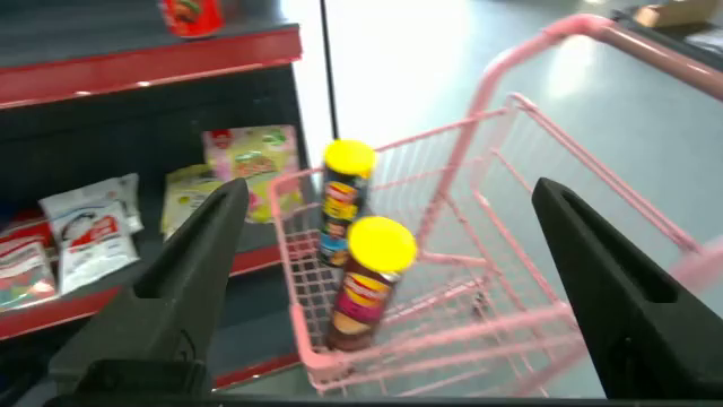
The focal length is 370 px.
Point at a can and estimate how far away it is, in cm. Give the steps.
Position in the image: (350, 156)
Opposite edges: (322, 202), (363, 204)
Apparent size = √((363 − 322)² + (204 − 202)²) = 41 px
Actual size ≈ 5.4 cm
Depth = focal length × actual size ÷ apparent size = 370 × 5.4 ÷ 41 = 48.7 cm
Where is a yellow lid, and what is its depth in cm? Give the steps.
Position in the image: (382, 243)
Opposite edges: (348, 244), (416, 244)
Apparent size = 416 − 348 = 68 px
Actual size ≈ 6.6 cm
Depth = focal length × actual size ÷ apparent size = 370 × 6.6 ÷ 68 = 35.9 cm
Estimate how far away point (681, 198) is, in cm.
155.6
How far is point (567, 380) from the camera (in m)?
1.090
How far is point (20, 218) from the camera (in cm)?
77.6
